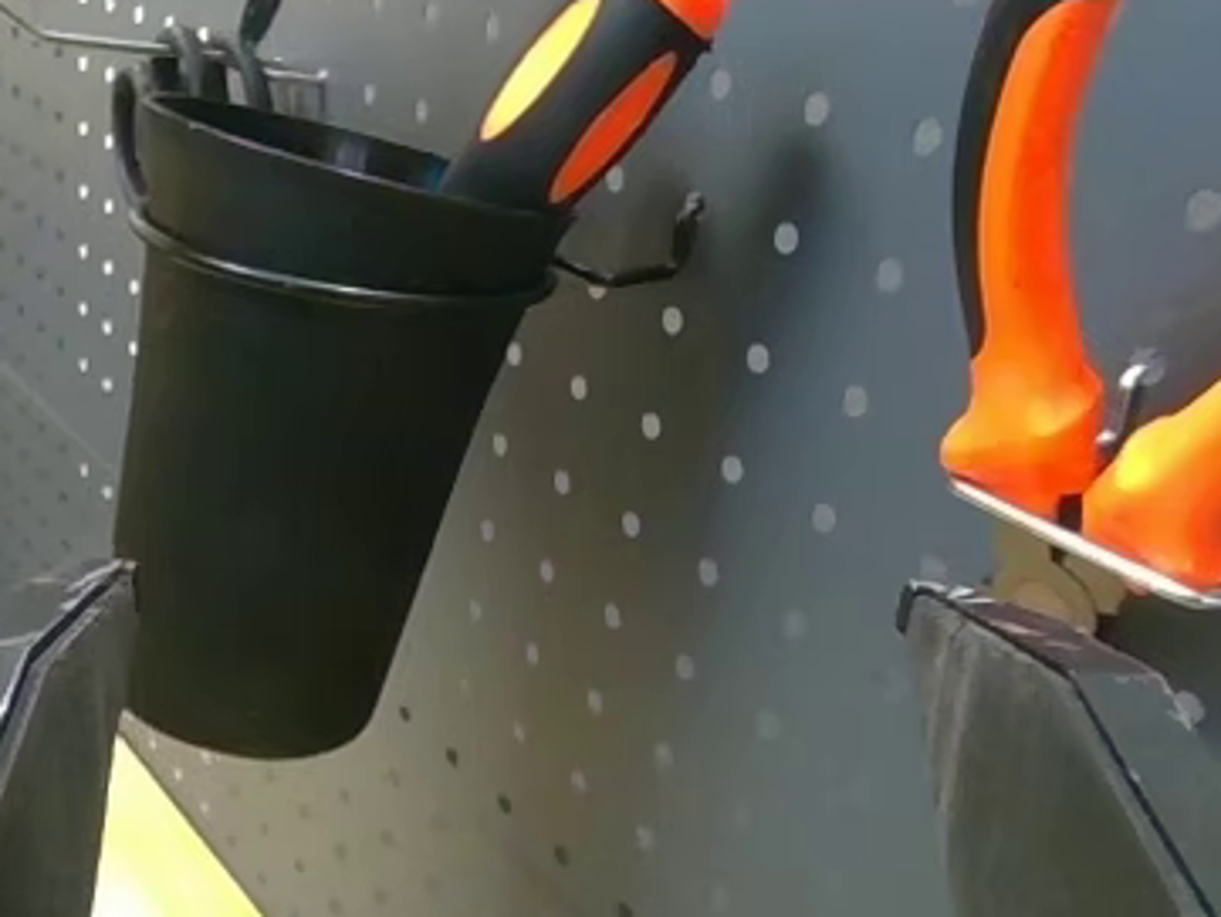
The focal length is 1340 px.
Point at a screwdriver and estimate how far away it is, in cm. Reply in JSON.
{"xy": [617, 52], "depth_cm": 22.0}
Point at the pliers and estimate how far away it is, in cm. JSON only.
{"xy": [1165, 502], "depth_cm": 17.3}
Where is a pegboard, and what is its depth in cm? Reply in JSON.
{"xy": [617, 864], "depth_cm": 33.0}
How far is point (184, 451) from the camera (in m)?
0.25
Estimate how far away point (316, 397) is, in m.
0.24
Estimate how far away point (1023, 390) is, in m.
0.19
